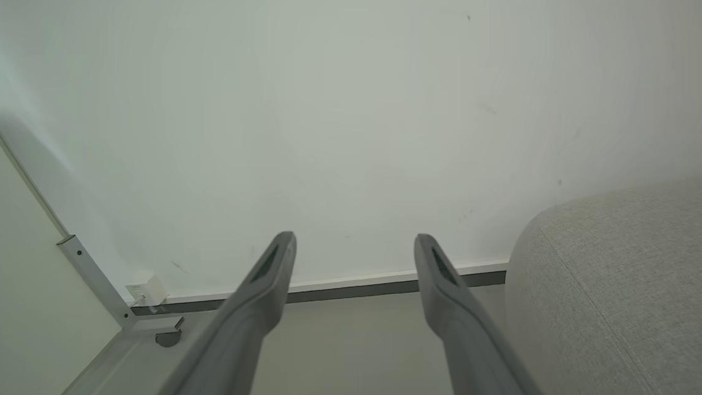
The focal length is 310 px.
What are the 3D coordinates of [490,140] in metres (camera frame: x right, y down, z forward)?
(0.278, -0.114, 0.605)

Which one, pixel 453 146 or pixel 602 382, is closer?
pixel 602 382

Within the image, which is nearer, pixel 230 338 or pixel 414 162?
pixel 230 338

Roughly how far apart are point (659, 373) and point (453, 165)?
0.49 m

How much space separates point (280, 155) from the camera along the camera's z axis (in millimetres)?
697

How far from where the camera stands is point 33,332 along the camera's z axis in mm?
644

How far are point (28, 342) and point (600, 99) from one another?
50.77 inches

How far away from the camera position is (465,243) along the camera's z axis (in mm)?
712

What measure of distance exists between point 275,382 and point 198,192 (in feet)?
1.65

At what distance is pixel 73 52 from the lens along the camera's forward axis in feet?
2.23

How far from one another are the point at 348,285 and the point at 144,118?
645 mm

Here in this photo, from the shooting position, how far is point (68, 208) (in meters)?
0.88

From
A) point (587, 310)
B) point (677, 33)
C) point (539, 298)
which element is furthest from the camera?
point (677, 33)

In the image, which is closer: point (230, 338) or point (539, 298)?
point (230, 338)

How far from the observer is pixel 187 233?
2.774 ft

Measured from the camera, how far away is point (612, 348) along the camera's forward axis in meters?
0.23

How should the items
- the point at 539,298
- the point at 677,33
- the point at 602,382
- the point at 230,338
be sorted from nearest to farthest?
the point at 230,338
the point at 602,382
the point at 539,298
the point at 677,33

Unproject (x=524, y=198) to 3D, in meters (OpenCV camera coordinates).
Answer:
(0.373, 0.001, 0.642)

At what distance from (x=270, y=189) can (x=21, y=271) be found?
595 millimetres

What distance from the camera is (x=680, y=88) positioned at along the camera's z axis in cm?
50.6

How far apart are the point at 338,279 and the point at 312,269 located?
0.08 meters

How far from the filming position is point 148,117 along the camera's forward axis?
0.72 metres

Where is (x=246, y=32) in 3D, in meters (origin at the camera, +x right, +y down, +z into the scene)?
(-0.201, -0.316, 0.603)
